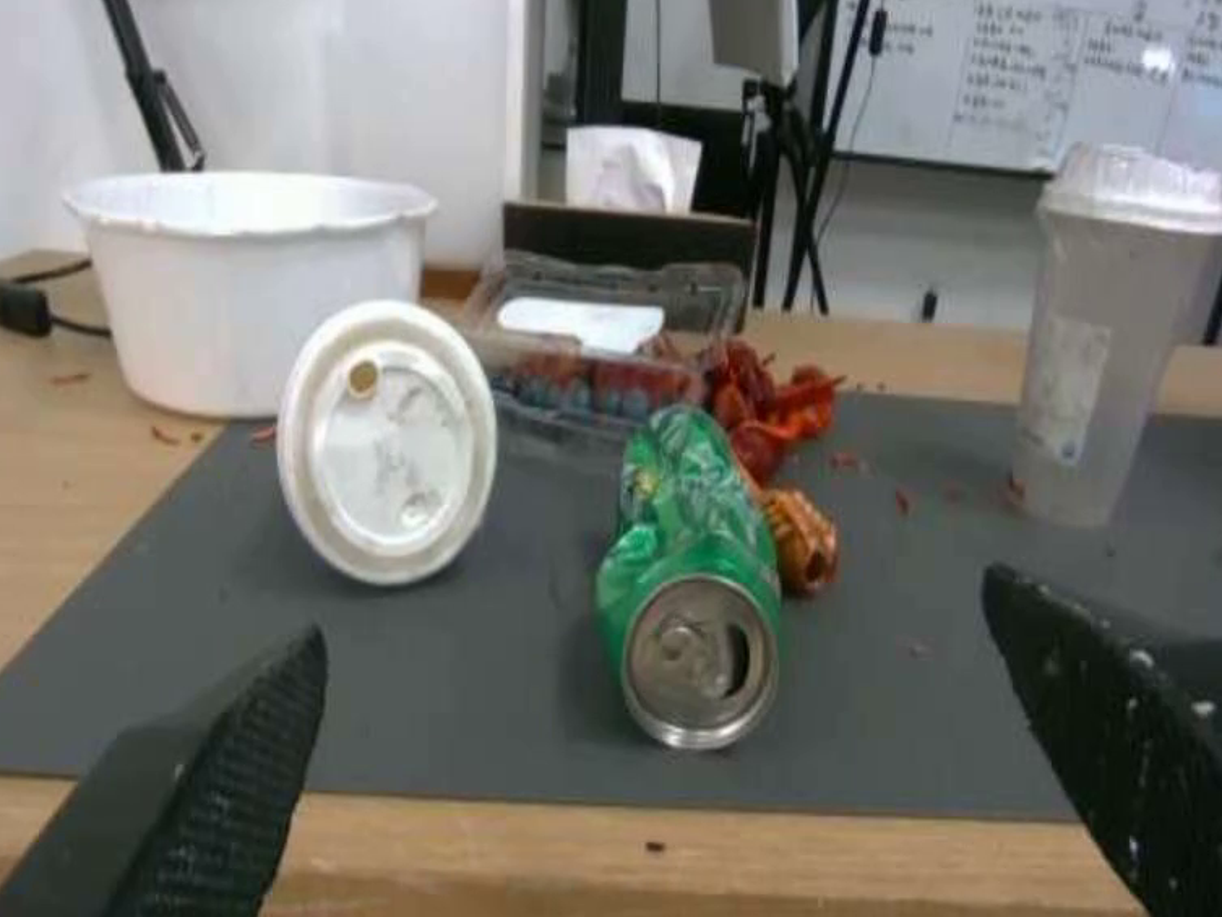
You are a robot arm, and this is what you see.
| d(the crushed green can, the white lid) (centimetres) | 14.2 |
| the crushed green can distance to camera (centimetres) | 26.2 |
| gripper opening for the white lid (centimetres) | 9.1 |
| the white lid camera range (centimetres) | 32.6 |
